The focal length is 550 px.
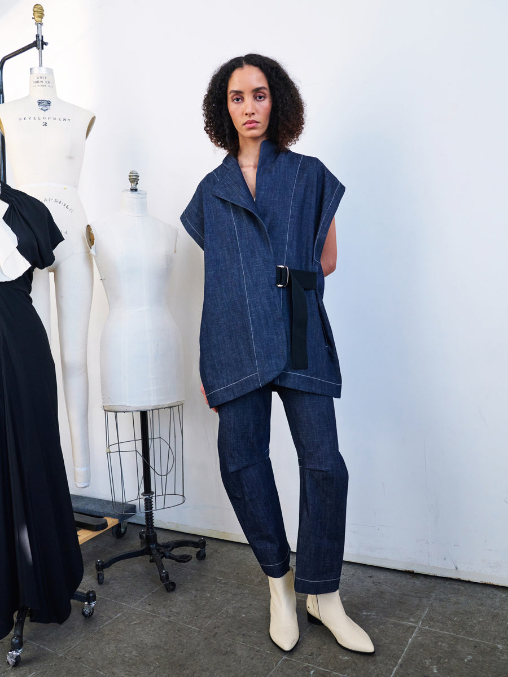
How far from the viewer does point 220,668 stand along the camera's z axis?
57.8 inches

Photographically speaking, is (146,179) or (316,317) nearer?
(316,317)

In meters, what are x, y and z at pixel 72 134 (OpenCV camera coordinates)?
(-0.64, -0.71, 1.91)

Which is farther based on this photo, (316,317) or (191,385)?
(191,385)

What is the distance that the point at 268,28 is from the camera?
215 cm

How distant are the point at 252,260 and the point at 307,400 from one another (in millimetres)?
414

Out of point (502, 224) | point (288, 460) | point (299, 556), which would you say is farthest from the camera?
point (288, 460)

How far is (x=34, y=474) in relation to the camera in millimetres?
1579

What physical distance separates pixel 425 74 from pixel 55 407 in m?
1.65

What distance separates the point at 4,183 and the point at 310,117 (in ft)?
3.72

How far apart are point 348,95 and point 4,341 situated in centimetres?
147

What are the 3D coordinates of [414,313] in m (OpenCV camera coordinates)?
(0.57, -0.09, 1.96)

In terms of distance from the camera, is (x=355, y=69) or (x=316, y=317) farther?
(x=355, y=69)

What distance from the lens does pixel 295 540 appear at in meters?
2.23

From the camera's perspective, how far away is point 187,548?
234 cm

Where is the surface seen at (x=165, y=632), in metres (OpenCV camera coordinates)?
(-0.27, 0.90, 1.66)

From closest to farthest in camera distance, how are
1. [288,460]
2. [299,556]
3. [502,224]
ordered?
[299,556], [502,224], [288,460]

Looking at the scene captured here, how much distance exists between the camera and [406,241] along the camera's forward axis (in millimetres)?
1956

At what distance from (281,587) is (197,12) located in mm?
2267

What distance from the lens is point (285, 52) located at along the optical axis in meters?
2.12

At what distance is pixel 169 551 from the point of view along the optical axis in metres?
2.12

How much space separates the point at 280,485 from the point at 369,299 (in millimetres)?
842

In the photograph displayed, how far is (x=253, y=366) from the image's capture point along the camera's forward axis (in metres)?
1.46
